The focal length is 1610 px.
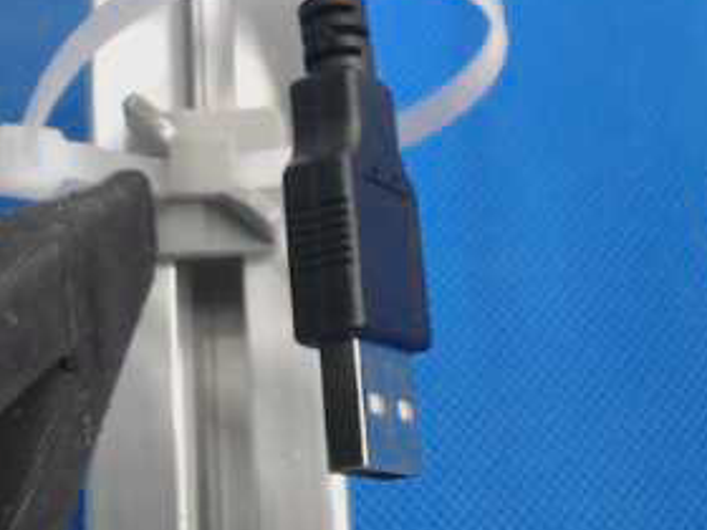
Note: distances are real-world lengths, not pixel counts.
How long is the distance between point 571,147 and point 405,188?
0.08m

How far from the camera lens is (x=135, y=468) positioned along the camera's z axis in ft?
0.60

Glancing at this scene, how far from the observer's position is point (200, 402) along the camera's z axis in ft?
0.63

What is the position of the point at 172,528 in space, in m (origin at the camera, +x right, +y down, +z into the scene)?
(-0.020, 0.029, 0.182)

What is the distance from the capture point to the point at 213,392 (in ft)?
0.64

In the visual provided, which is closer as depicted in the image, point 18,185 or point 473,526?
point 18,185

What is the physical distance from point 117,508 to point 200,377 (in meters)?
0.02

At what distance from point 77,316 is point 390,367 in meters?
0.03

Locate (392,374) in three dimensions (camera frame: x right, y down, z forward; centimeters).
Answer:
(0.4, 1.0, 15.3)

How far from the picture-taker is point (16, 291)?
117 millimetres

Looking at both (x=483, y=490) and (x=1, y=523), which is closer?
(x=1, y=523)

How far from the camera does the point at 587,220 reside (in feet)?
0.76

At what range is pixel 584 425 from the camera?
21.9 cm

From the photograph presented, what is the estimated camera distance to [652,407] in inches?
8.68

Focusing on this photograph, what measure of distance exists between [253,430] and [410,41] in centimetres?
8.1

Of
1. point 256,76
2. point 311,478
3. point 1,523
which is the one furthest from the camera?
point 256,76

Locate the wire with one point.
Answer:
(311, 16)

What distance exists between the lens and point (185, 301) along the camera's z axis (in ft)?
0.64
